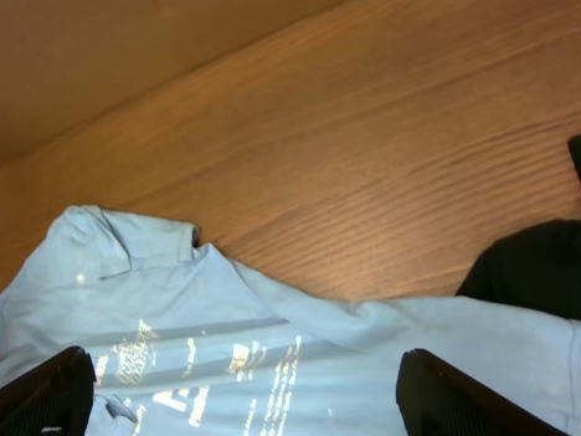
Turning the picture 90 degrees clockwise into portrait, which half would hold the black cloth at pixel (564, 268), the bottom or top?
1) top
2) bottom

2)

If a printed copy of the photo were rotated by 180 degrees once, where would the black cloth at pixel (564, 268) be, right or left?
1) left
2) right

1)

